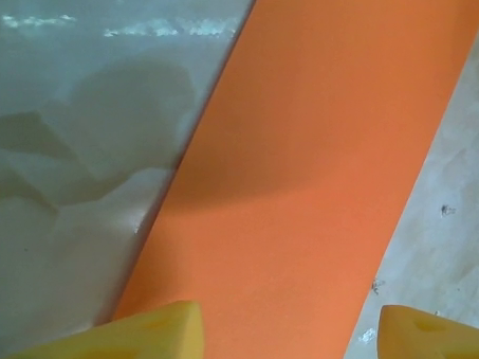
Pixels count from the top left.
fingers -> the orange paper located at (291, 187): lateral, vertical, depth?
Left: 0 mm, then up: 13 mm, then forward: 40 mm

